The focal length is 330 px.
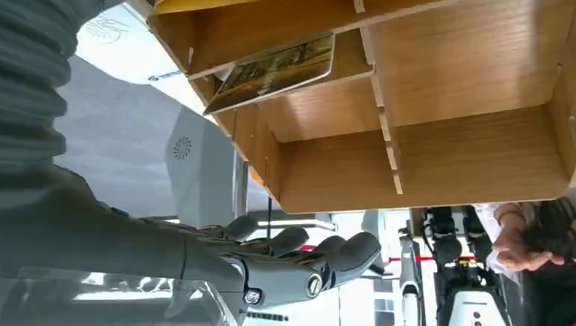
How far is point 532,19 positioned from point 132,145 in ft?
9.358

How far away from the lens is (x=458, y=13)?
6.83 inches

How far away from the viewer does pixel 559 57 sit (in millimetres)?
185

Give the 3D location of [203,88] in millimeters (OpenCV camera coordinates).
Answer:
(-50, -44, 190)

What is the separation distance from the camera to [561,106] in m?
0.193

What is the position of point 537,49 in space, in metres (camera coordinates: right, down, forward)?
(0.140, -0.064, 0.184)

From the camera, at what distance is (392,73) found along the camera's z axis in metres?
0.209

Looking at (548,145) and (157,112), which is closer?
(548,145)

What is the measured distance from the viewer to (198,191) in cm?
114.7

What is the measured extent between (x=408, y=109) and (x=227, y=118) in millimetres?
126

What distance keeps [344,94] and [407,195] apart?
8.3cm

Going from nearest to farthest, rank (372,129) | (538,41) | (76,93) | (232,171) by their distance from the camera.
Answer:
(538,41)
(372,129)
(232,171)
(76,93)

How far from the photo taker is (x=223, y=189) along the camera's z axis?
1.245 metres

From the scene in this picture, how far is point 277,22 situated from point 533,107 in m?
0.177

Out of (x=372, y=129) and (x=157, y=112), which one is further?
(x=157, y=112)

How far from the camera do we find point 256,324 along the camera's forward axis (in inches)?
200.21

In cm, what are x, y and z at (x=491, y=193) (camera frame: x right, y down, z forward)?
(12.9, 2.0, 20.7)

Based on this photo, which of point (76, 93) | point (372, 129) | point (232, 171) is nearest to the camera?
point (372, 129)

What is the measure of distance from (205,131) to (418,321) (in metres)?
1.424

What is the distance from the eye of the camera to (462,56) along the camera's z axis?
0.634ft

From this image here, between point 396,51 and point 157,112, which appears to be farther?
point 157,112

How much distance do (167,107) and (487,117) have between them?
2.024 meters

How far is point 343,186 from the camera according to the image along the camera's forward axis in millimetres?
249
